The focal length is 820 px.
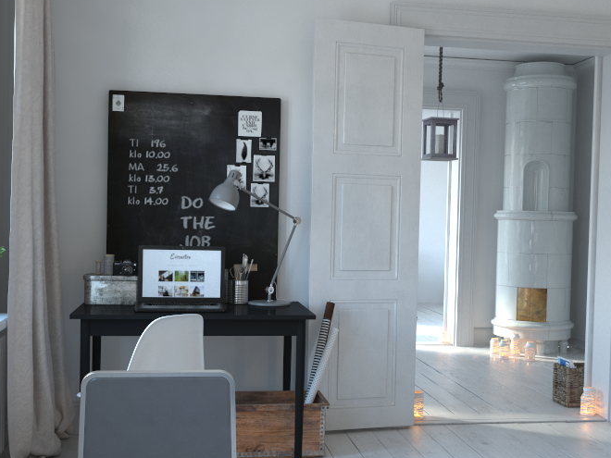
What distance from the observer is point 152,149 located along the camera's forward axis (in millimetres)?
4589

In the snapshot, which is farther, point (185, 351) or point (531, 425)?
point (531, 425)

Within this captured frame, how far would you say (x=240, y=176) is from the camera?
4660mm

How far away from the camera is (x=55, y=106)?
14.7 feet

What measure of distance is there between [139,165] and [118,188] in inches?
6.8

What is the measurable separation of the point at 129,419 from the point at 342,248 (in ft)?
8.15

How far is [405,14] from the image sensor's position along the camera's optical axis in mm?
4804

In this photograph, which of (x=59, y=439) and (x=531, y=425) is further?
(x=531, y=425)

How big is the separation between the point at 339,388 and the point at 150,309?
128 centimetres

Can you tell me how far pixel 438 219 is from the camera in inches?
478

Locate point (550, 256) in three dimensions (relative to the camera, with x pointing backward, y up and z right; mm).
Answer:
(-7533, -257, 2267)

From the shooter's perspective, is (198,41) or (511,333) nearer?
(198,41)

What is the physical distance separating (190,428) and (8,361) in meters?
1.67

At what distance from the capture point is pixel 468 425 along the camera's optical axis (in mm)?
4927

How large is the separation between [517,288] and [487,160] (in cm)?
134

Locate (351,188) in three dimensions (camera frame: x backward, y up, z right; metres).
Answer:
(-4.67, 0.23, 0.26)

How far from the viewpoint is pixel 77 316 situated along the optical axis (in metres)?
3.84

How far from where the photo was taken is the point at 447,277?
8322 millimetres

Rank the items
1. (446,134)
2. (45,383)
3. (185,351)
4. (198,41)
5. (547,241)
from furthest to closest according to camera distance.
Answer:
(547,241), (446,134), (198,41), (45,383), (185,351)

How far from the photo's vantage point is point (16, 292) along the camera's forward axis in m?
3.76

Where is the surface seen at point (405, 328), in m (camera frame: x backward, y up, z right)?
(-4.79, -0.58, 0.59)

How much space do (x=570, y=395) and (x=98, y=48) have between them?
372 centimetres

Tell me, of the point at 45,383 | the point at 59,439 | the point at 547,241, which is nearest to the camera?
the point at 45,383
